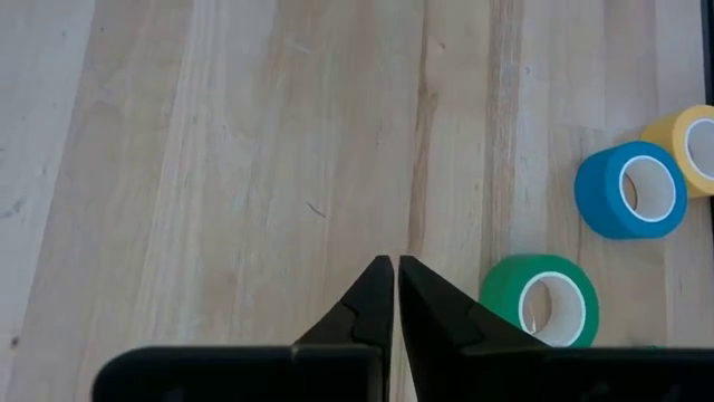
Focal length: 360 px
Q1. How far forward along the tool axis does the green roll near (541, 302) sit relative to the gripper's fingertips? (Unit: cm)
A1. Approximately 9.5 cm.

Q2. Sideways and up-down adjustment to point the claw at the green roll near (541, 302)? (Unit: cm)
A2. Go 10.4 cm to the right and 7.9 cm down.

